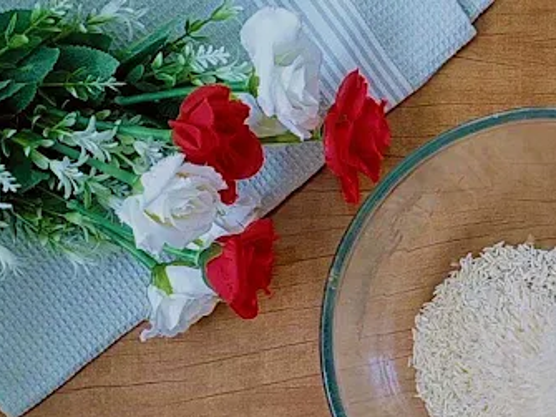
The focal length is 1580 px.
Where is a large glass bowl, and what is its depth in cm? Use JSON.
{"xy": [422, 250], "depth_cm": 78.4}
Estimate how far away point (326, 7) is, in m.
0.78
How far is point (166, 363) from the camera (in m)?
0.78
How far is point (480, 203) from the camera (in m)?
0.78
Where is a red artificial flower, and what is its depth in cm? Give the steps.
Pixel: (356, 135)
Edges: (354, 203), (357, 70)
Span in the image = sqrt((357 - 354)**2 + (203 - 70)**2) = 133 px
True span ~ 6.0 cm
Depth = focal length * true span / span in the image = 1580 * 6.0 / 133 = 71.3 cm
